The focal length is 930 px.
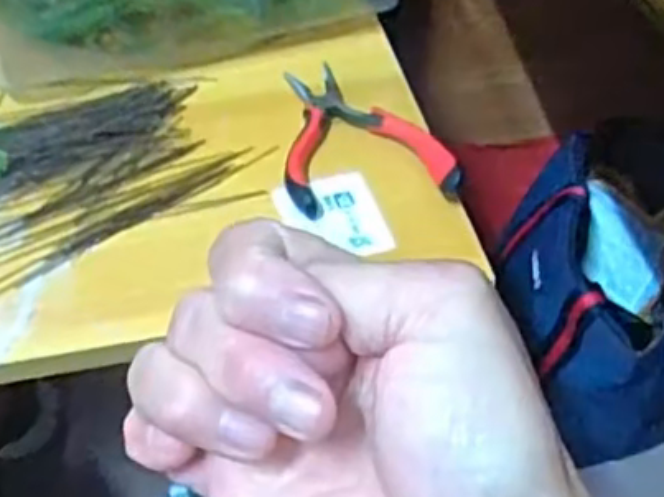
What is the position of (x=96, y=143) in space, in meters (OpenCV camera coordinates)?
(-0.131, -0.058, 0.519)

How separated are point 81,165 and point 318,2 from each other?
0.642 feet

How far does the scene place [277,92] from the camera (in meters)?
0.56

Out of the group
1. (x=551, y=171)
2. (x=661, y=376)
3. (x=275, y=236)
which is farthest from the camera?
(x=551, y=171)

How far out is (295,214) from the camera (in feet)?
1.60

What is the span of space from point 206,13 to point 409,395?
0.43 m

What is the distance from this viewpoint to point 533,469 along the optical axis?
193 mm

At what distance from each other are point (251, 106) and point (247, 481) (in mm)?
350

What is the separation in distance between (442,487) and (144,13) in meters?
0.44

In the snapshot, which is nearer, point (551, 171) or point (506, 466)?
point (506, 466)

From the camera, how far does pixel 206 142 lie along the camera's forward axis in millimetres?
527

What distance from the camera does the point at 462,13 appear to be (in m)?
1.09

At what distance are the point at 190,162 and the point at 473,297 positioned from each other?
338mm

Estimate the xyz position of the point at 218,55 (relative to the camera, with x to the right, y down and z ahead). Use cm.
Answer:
(-7.0, -12.0, 57.9)

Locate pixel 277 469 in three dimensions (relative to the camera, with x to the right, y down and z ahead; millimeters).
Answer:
(-13, 54, 229)

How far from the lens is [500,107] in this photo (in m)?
1.17

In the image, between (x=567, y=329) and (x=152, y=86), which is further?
(x=567, y=329)

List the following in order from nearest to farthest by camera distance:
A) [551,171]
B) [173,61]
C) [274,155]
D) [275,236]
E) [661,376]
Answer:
[275,236], [274,155], [173,61], [661,376], [551,171]

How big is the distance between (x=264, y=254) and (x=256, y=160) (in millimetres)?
310

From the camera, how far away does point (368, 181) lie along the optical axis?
1.632 ft

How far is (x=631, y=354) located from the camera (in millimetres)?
761

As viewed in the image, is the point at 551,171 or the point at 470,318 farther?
the point at 551,171

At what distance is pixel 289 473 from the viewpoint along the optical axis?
0.23 m
